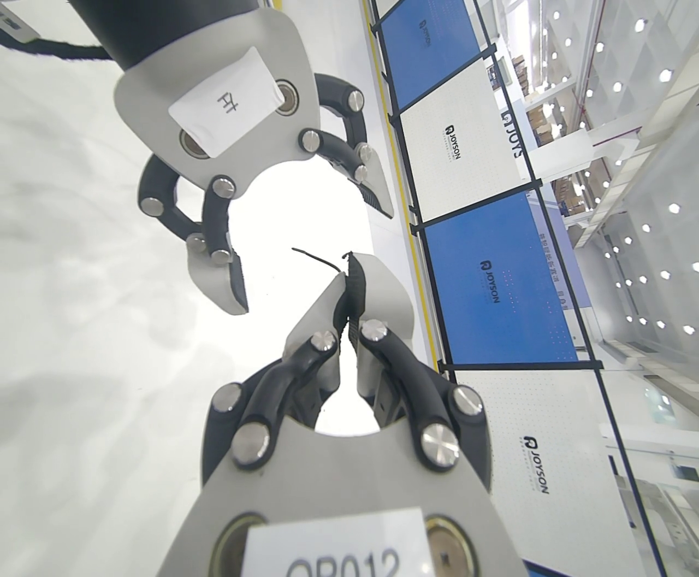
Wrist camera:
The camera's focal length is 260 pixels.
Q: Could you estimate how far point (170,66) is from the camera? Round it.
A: About 0.08 m.
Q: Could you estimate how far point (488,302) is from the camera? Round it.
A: About 2.20 m.
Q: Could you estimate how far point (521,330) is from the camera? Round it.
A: About 2.04 m.
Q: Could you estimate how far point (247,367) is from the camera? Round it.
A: About 0.30 m.
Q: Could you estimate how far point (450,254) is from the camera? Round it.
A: About 2.42 m.
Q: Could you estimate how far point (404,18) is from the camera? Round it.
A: About 2.74 m.
